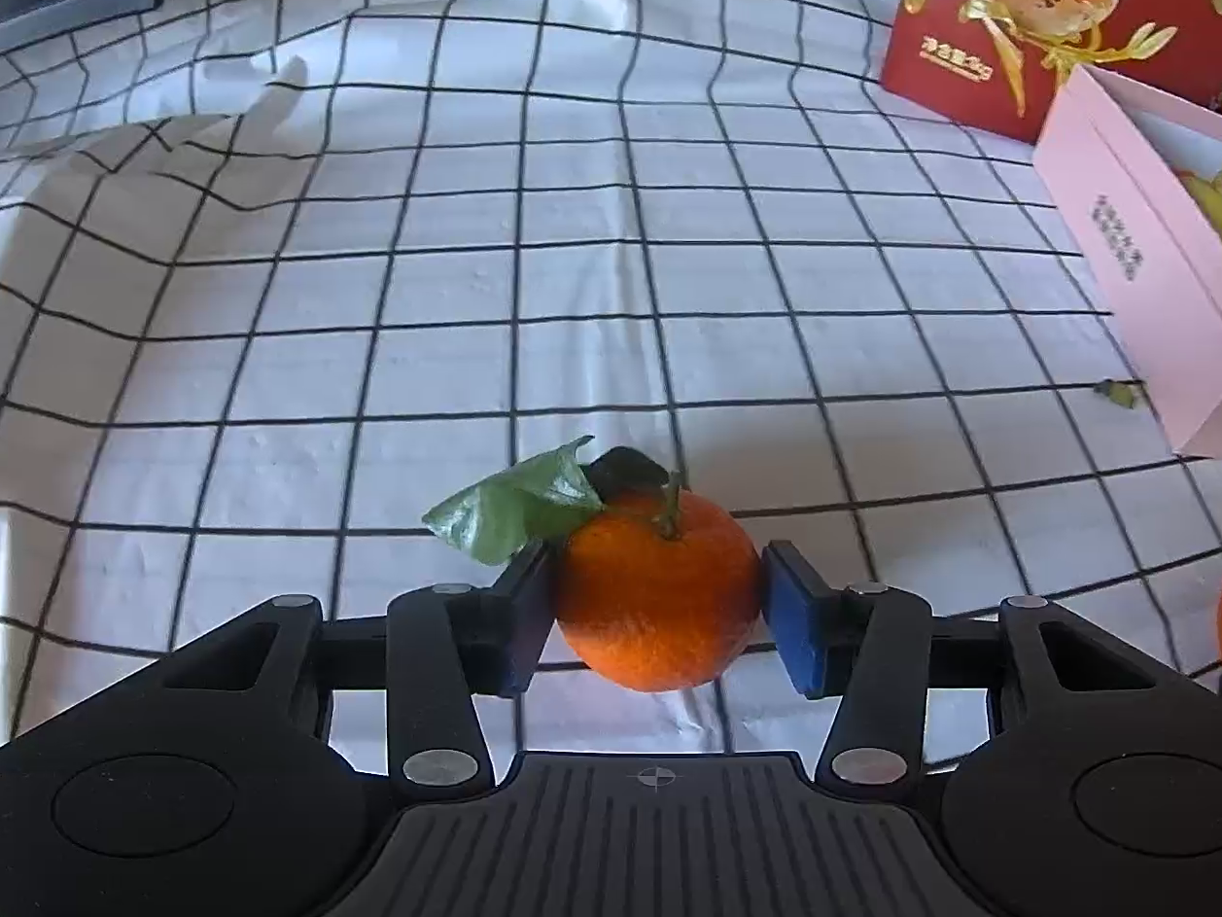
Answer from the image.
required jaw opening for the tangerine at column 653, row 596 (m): 0.039
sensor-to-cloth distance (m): 0.317
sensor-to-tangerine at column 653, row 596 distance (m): 0.123
